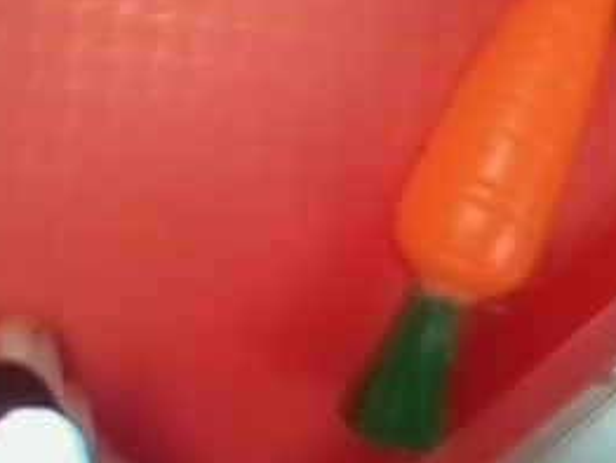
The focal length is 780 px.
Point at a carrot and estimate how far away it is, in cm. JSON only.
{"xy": [485, 184], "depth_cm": 15.3}
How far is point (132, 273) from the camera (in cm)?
16.5
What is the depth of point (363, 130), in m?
0.171
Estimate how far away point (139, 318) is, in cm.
16.5
